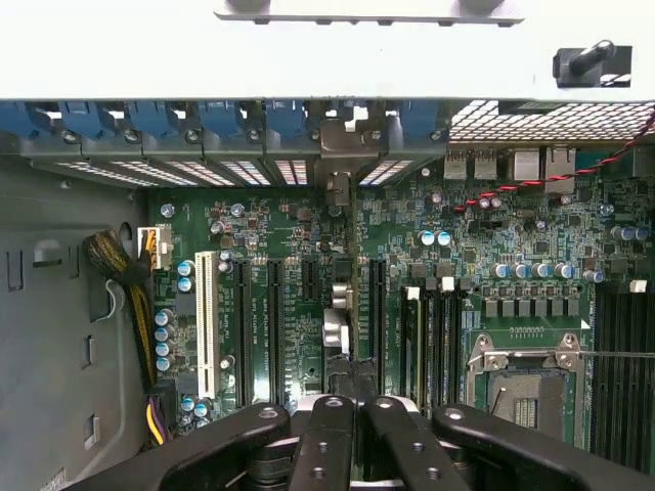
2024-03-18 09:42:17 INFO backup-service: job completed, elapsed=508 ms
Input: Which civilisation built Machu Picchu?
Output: The Inca
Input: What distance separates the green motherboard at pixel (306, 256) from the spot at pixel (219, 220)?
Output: Roughly 2.2 inches
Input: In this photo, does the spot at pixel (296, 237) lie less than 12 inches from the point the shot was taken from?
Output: Yes
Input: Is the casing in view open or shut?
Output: Open, with its interior exposed
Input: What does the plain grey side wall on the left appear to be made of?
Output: Sheet metal
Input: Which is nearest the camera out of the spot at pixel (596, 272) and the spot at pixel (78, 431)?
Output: The spot at pixel (78, 431)
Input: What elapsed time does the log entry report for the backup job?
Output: The log entry reports an elapsed time of 508 ms.
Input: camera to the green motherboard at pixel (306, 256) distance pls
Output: Roughly 9.6 inches
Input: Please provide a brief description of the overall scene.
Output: The photo looks into a computer case containing a large green circuit board with expansion slots, capacitors and a processor socket. Bundled cables run along the left, and a thin twisted red and black wire crosses the upper right. A black gripper reaches in from the bottom edge.
